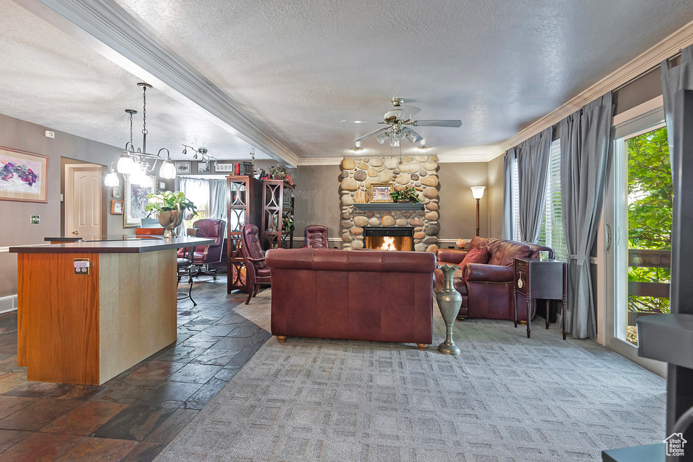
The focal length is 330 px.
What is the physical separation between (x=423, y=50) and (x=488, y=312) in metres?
2.98

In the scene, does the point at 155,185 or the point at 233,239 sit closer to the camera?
the point at 233,239

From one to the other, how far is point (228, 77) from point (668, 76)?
3.66 metres

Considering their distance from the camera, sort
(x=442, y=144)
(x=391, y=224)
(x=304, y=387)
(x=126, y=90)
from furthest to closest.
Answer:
(x=391, y=224)
(x=442, y=144)
(x=126, y=90)
(x=304, y=387)

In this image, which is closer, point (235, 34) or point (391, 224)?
point (235, 34)

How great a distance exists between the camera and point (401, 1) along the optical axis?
2.15m

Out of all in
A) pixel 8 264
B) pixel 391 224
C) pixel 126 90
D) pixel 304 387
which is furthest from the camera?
pixel 391 224

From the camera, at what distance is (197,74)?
10.4 feet

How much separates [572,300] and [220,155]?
6.51m

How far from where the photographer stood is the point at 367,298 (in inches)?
119

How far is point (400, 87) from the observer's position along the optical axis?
346cm

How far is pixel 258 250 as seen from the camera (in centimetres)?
507

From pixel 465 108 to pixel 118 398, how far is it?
14.4 ft

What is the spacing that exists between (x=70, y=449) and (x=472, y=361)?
2.69 m

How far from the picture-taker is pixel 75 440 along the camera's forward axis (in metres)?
1.74

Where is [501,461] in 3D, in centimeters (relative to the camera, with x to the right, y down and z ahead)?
(74, 110, 158)

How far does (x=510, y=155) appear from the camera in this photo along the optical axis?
18.0 feet

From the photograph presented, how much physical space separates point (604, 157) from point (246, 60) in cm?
345

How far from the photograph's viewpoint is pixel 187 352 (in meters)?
2.96

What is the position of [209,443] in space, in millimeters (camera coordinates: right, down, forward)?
(-714, 1107, 1716)

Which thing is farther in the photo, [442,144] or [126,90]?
[442,144]

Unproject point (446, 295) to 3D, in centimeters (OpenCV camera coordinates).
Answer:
(91, 58, 298)

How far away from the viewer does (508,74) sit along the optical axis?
10.3 ft
